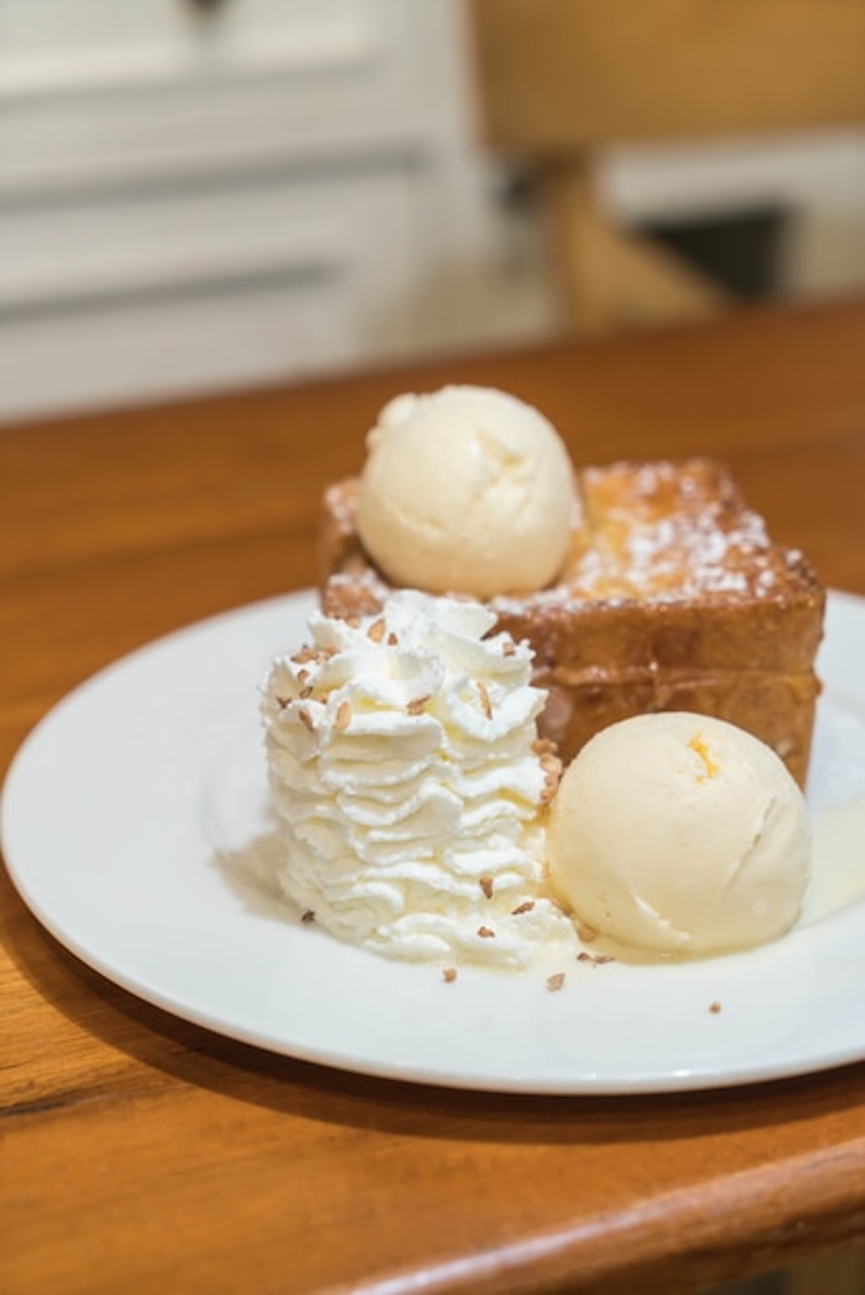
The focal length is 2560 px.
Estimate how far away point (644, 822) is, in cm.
50.9
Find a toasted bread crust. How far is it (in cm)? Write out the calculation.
Pixel: (644, 609)
Endpoints: (321, 543), (818, 642)
Span in pixels = √((818 − 321)² + (642 − 543)²) = 507 px
Physical span ≈ 11.7 cm
Distance = focal length × physical span ÷ span in pixels = 2560 × 11.7 ÷ 507 = 59.1 cm
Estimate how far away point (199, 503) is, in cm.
81.6
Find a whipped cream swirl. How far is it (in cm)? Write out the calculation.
Pixel: (412, 785)
Endpoints: (371, 619), (458, 958)
Span in pixels = √((458 − 371)² + (958 − 619)²) = 350 px
Physical span ≈ 7.1 cm
Distance = focal length × physical span ÷ span in pixels = 2560 × 7.1 ÷ 350 = 51.9 cm
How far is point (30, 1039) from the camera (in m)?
0.503
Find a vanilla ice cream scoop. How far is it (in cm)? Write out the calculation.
Pixel: (679, 836)
Endpoints: (555, 801), (808, 874)
Span in pixels = √((808 − 555)² + (874 − 801)²) = 263 px
Physical span ≈ 5.2 cm
Distance = focal length × physical span ÷ span in pixels = 2560 × 5.2 ÷ 263 = 50.6 cm
